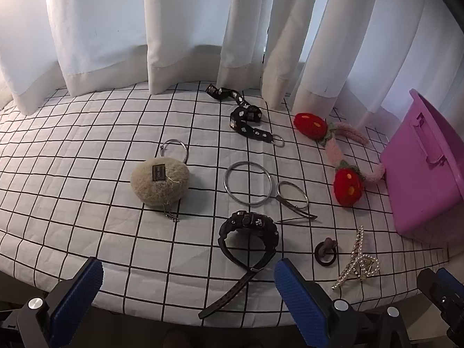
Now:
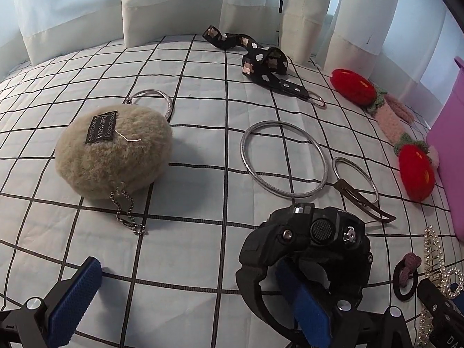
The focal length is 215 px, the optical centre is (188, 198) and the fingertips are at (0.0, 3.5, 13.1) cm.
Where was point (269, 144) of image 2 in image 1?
[240, 175]
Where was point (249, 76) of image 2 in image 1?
[234, 128]
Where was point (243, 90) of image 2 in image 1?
[229, 139]
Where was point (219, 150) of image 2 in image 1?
[212, 180]
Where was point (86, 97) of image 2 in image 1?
[132, 140]
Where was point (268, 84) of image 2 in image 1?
[246, 133]
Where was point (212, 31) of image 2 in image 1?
[211, 89]
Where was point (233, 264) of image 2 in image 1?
[217, 235]
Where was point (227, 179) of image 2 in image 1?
[216, 196]
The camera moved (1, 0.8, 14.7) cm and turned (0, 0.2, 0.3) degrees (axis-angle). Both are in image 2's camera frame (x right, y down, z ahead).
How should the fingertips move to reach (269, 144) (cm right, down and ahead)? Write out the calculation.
Same point in image 1: (240, 175)
Lens distortion: too large to triangulate
Depth ≈ 15.1 cm
Right of the camera ≈ 6.1 cm
Down from the camera ≈ -4.1 cm
Offset = (right, down, depth) - fingertips = (6.1, -4.1, 15.1) - (0.0, 3.5, 13.1) = (6.1, -7.6, 2.0) cm
If I closed now, would that point be between the fingertips? no
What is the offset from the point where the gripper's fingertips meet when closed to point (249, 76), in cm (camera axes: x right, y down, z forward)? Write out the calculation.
Same point in image 1: (234, 128)
Lens distortion: too large to triangulate
Depth ≈ 18.4 cm
Right of the camera ≈ 6.1 cm
Down from the camera ≈ -12.3 cm
Offset = (right, down, depth) - fingertips = (6.1, -12.3, 18.4) - (0.0, 3.5, 13.1) = (6.1, -15.8, 5.3) cm
If I closed now, would that point be between the fingertips? no
